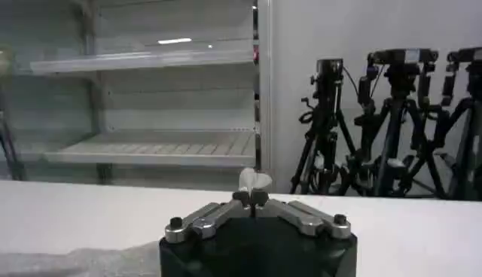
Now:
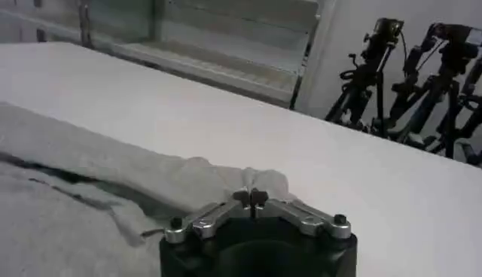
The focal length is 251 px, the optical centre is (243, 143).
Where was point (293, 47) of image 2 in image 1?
[243, 105]
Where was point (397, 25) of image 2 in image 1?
[338, 64]
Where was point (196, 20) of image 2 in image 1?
[139, 103]
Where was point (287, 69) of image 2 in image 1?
[244, 127]
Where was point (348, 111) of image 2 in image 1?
[319, 153]
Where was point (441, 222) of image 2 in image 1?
out of view
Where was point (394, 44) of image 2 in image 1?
[341, 82]
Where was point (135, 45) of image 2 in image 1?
[75, 147]
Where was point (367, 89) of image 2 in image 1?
[331, 131]
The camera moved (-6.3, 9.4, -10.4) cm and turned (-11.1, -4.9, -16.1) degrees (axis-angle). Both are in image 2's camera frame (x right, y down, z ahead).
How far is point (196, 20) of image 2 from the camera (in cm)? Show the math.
In image 1: (139, 103)
Lens distortion: small
Corrected for the turn = (139, 103) rotated by (11.1, 4.9, 16.1) degrees = (180, 28)
Disparity in x = 180 - 196 = -16 px
Pixels from centre = 180 - 243 = -63 px
Depth = (focal length · move right - pixels from centre · move ahead) / disparity = (251 · (-6.3) - (-63) · (-10.4)) / (-16) = (-1581.3 - 655.2) / (-16) = -2236.5 / (-16) = 139.8 cm
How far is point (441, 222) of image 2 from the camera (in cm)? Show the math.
In image 1: out of view, so can't triangulate
Estimated depth ≈ 33.6 cm
